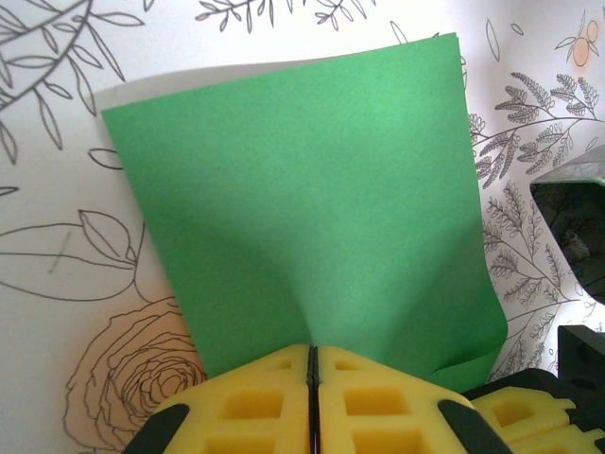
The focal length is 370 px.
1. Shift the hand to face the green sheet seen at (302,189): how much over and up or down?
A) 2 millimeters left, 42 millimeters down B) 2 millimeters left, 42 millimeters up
B
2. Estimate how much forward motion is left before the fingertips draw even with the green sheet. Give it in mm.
12 millimeters
